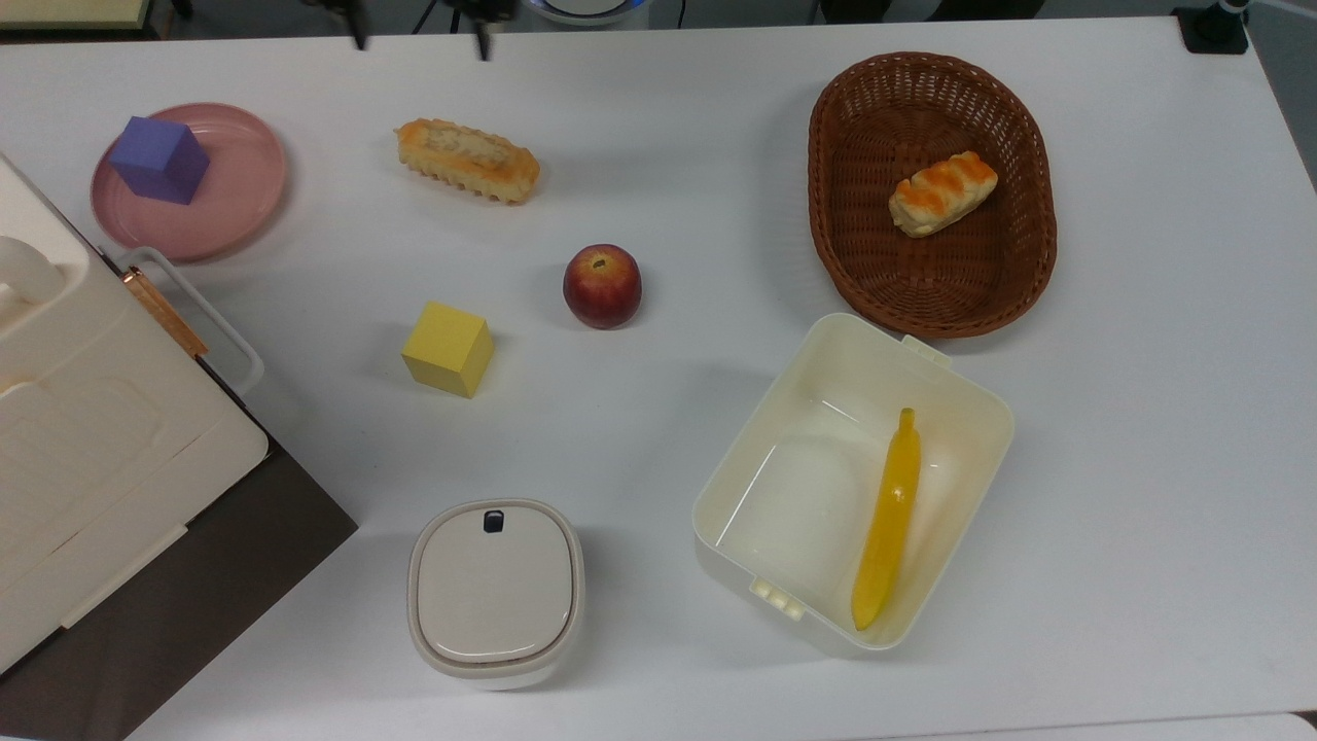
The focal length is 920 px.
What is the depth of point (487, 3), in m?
0.635
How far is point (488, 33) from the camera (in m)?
0.658
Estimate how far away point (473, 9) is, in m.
0.631
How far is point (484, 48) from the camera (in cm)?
66.7
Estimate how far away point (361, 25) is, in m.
0.672
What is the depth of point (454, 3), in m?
0.621
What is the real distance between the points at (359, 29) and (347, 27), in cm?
0.9
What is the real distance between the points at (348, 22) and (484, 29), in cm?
9.7
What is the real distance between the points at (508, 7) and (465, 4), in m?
0.030
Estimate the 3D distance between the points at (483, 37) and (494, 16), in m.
0.020
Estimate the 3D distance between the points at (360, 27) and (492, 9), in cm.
10.7
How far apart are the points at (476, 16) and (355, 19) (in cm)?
9.4
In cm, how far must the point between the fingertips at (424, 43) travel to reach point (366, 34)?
4.3
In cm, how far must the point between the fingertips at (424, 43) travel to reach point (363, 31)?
4.4
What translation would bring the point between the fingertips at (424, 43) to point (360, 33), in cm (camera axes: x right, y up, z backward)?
-4.3, 0.3, 1.4
